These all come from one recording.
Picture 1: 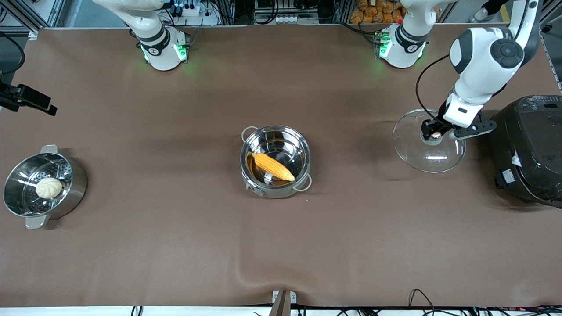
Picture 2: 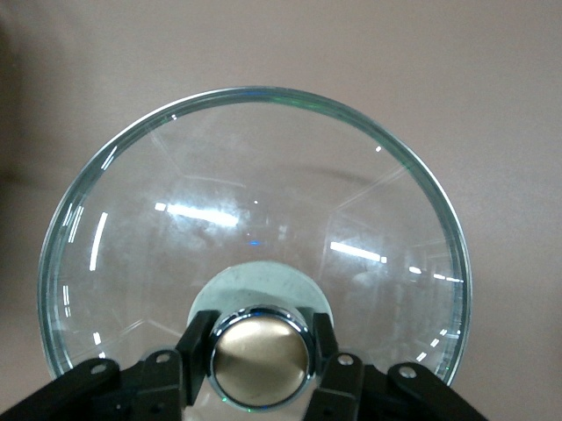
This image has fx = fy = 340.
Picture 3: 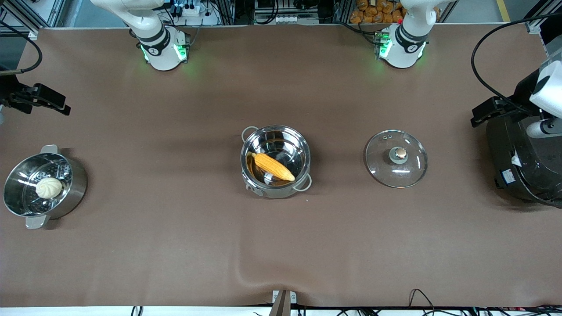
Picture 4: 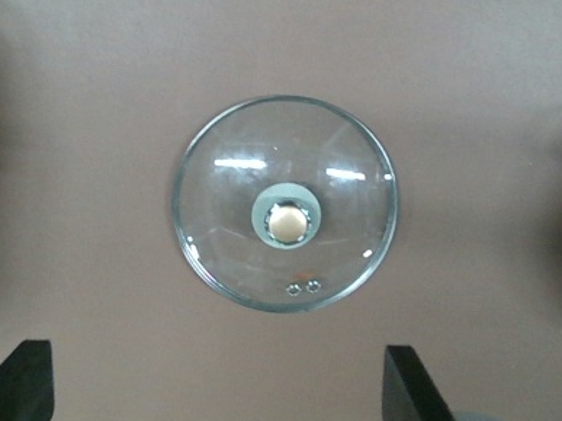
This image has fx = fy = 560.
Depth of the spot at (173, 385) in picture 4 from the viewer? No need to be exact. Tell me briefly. It's about 0.67 meters away.
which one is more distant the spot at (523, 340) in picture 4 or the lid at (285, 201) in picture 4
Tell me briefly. That's the spot at (523, 340) in picture 4.
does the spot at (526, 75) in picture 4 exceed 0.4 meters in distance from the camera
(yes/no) yes
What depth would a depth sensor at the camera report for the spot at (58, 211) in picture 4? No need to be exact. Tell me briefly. Roughly 0.60 meters.
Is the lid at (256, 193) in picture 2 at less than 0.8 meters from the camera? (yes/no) yes
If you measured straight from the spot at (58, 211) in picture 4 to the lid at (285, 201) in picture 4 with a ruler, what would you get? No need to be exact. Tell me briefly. Best guess: 0.25 meters.
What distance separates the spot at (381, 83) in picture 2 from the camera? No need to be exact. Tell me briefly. Approximately 0.33 meters.
